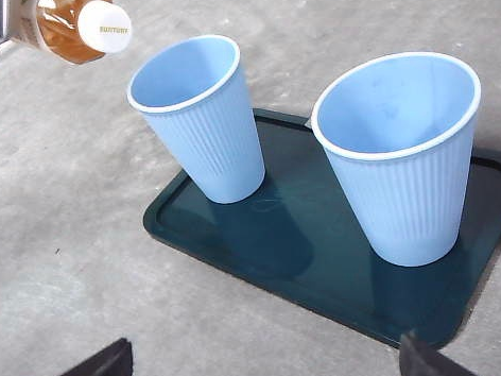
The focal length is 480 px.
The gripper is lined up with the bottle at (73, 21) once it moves 11.6 cm left and 8.8 cm up.
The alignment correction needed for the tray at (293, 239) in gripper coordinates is 2.0 cm right and 5.5 cm down.
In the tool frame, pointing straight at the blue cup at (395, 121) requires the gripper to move up.
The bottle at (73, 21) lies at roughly 28.9 cm from the camera.
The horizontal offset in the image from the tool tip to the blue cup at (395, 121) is 7.7 cm right.
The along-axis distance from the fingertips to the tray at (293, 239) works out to 22.0 cm.
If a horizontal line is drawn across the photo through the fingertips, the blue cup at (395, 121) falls above it.
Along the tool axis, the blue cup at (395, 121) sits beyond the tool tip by 18.8 cm.
